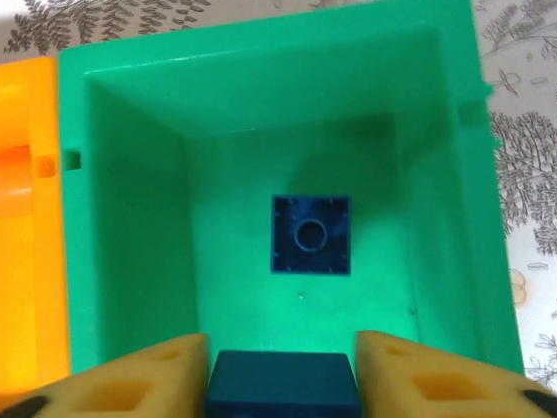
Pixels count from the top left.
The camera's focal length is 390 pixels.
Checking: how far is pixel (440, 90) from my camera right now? The camera is 4.1 in from pixel (440, 90).
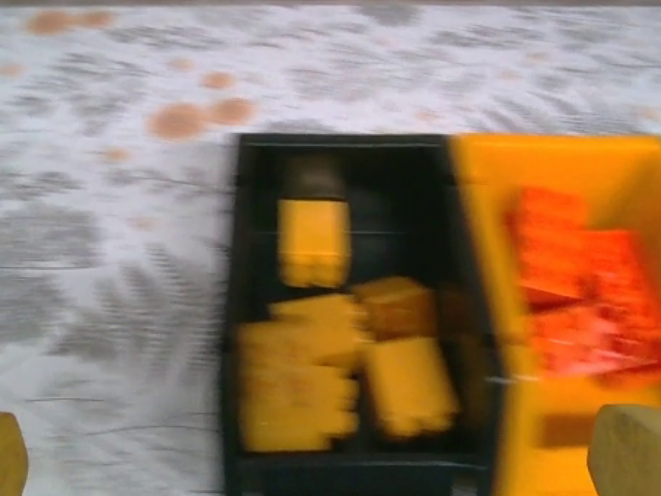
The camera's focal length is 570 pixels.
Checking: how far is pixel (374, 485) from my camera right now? The camera is 9.7 in from pixel (374, 485).
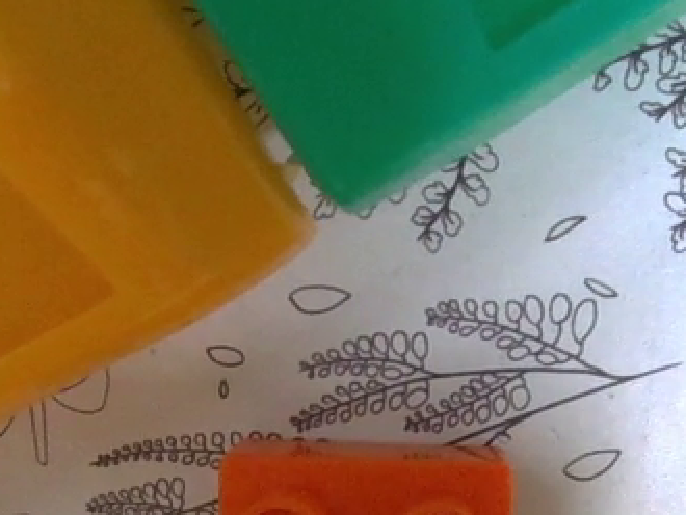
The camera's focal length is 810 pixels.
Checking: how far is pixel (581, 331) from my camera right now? The camera is 3.6 in from pixel (581, 331).
